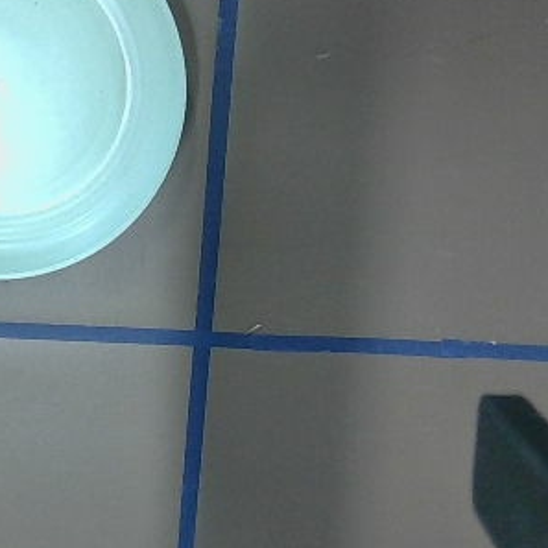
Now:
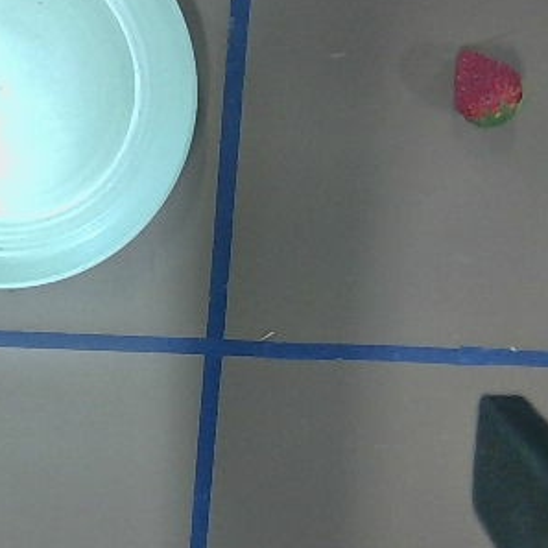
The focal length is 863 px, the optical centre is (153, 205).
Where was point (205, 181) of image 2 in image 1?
[195, 177]
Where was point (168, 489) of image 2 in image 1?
[158, 479]
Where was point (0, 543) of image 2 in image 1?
out of view
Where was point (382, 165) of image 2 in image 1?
[366, 162]
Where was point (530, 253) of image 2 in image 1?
[509, 249]
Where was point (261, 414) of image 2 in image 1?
[248, 405]
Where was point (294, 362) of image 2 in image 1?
[280, 354]
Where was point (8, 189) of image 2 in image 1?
[3, 183]
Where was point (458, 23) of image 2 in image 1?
[439, 25]
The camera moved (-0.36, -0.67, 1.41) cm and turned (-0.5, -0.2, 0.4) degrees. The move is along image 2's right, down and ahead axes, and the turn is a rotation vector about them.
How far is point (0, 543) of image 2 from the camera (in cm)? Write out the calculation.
Same point in image 1: out of view, so can't triangulate
Estimated depth ≈ 51.6 cm
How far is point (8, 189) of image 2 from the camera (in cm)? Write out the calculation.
Same point in image 1: (3, 183)
Lens distortion: small
Without the rotation = (3, 183) rotated by (0.5, 0.2, -0.4) degrees = (6, 177)
Disparity in y = 177 − 189 = -12 px
Pixels from centre = 177 − 205 = -28 px
Depth = (focal length × move down − pixels from centre × move ahead) / disparity = (863 × (-0.67) − (-28) × 1.41) / (-12) = (-578.21 − (-39.48)) / (-12) = -538.73 / (-12) = 44.9 cm
